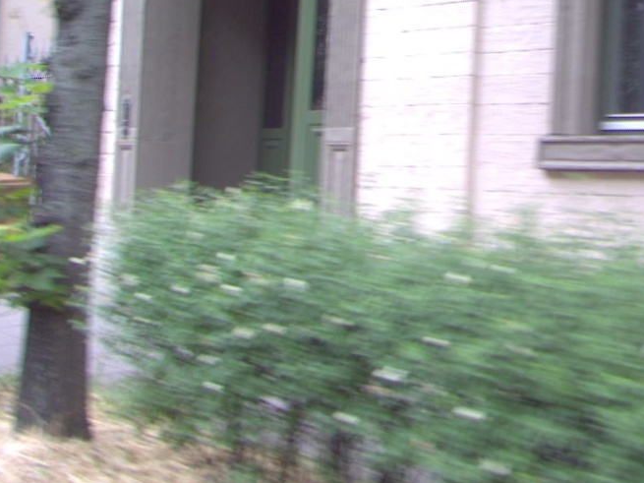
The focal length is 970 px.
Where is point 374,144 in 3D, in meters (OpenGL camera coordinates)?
(0.36, 0.63, -6.66)

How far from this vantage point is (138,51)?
8.45m

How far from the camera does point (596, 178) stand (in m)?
5.49

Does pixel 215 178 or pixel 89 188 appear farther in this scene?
pixel 215 178

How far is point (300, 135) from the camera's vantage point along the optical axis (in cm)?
766

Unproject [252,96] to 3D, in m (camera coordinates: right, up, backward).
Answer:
(-0.60, 1.31, -9.53)

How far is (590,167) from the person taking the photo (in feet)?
17.8

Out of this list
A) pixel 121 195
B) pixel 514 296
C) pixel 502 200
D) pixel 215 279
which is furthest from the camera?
pixel 121 195

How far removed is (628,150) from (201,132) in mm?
4766

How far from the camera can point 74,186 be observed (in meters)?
4.11

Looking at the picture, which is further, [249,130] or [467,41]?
[249,130]

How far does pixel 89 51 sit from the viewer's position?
13.6ft

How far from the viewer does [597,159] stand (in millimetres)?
5386

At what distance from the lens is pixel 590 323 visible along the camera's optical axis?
2215 mm

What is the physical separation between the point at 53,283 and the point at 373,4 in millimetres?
3447

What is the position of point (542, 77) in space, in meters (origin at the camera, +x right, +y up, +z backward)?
(1.32, 0.96, -5.77)

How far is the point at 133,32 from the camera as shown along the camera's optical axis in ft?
27.8

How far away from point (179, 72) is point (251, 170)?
4.06 feet

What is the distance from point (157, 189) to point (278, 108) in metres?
1.63

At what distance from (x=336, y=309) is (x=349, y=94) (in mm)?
4333

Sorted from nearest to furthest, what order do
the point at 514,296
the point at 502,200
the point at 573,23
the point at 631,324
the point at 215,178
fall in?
the point at 631,324
the point at 514,296
the point at 573,23
the point at 502,200
the point at 215,178

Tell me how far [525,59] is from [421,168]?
1.00m

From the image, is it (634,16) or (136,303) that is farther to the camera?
(634,16)
